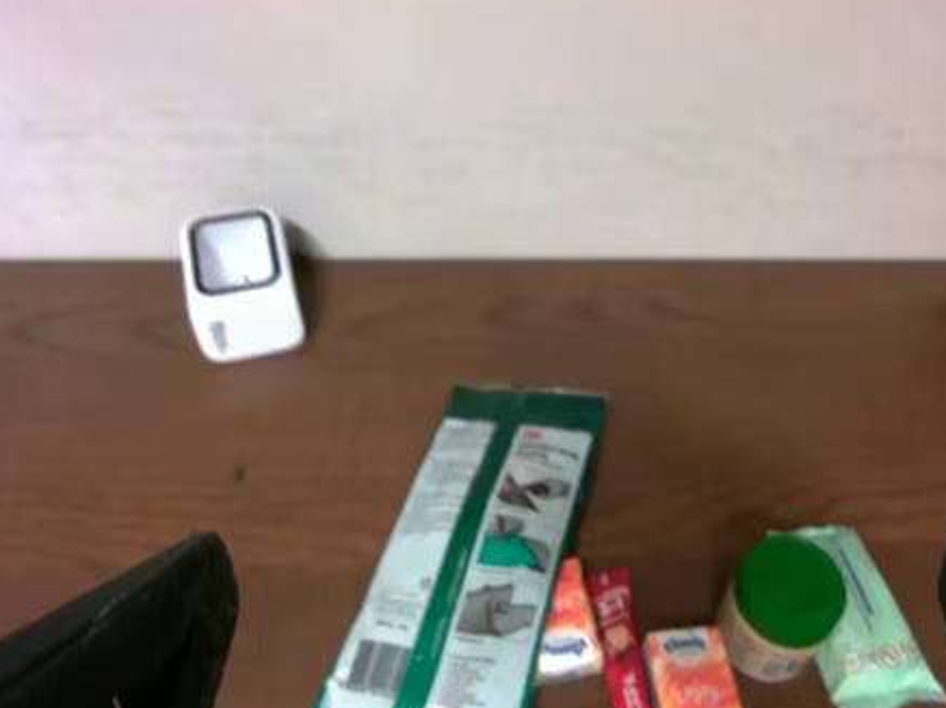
Query: Which way should the end effector shift to line up with the barcode, left or right? Reply in plain English.
Result: Relative to the gripper, the barcode is on the left.
Query: Operator question: how far should I jog the arm left/right and up/down to center on the green packet seen at (438, 654)? In mm, please. Reply in plain English.
Result: Lining the jaws up with the green packet seen at (438, 654) requires a translation of 89 mm to the left and 306 mm down.
Query: Give the vertical distance between the gripper's pointing direction and the barcode in the hand-mounted camera view. In mm, please. Reply in plain English.
Result: According to the wrist camera, the barcode sits relative to the claw's center line at 309 mm down.
Query: What depth does the camera see the green packet seen at (438, 654) at? In mm, please. Reply in plain English.
Result: The green packet seen at (438, 654) appears at a camera distance of 451 mm.
